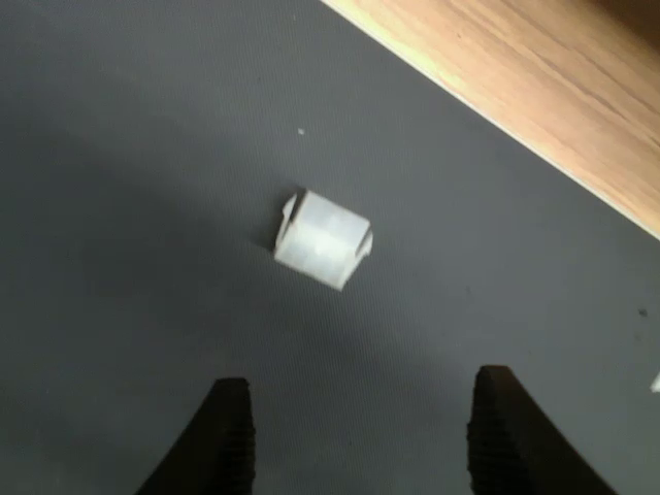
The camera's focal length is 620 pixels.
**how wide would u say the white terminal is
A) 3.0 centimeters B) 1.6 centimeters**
A) 3.0 centimeters

